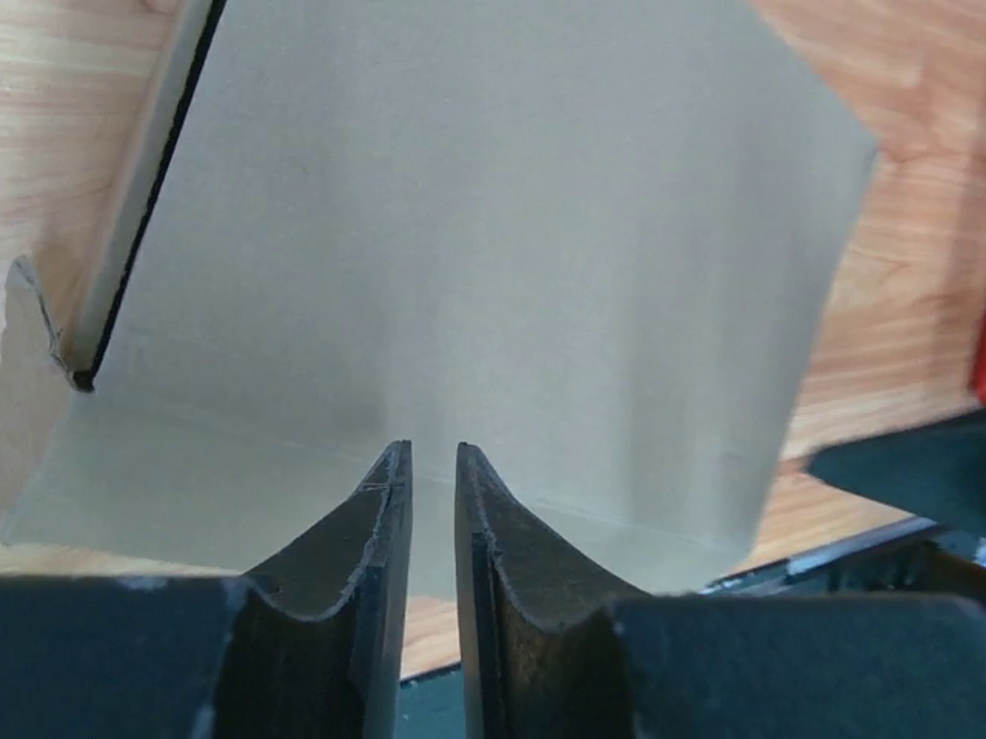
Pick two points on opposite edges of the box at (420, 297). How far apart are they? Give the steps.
Real span ≈ 30.1 cm
Edges: (6, 297), (825, 297)
Span in the image = 825 - 6 = 819 px
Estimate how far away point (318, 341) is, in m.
0.183
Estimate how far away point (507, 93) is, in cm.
19.5
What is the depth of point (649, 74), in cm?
21.5
